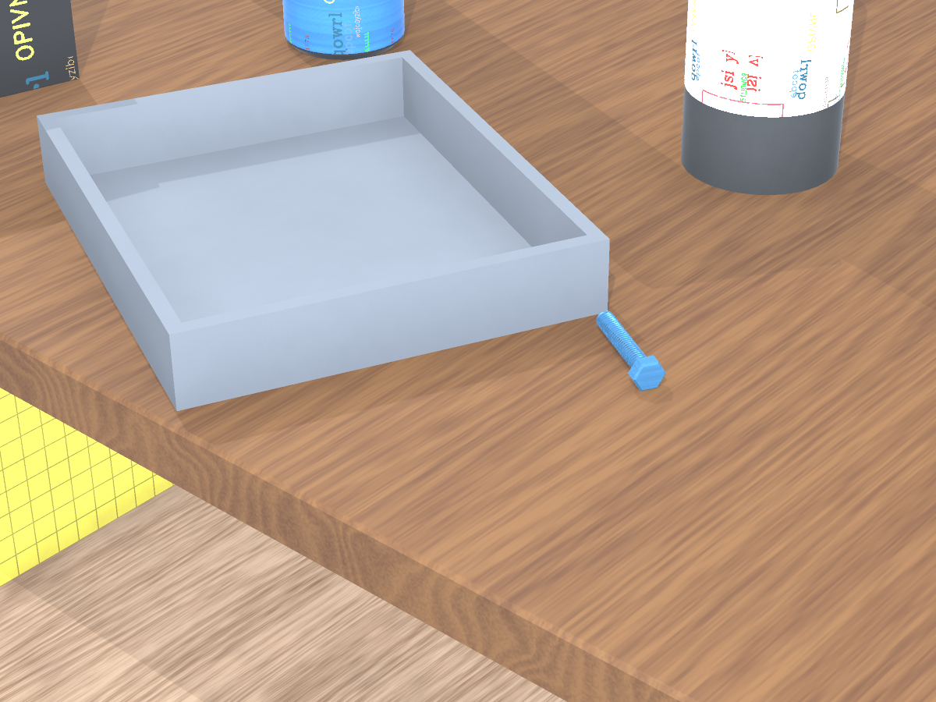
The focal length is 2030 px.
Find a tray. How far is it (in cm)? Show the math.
Pixel: (313, 224)
Endpoints: (93, 266), (531, 165)
Size in pixels = √((531 − 93)² + (266 − 165)²) = 449 px
Actual size ≈ 19.8 cm
Depth = focal length × actual size ÷ size in pixels = 2030 × 19.8 ÷ 449 = 89.5 cm
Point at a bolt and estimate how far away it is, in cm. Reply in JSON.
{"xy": [638, 363], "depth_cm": 80.3}
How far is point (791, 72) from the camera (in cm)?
92.2
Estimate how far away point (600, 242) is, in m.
0.842
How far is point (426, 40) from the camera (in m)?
1.118
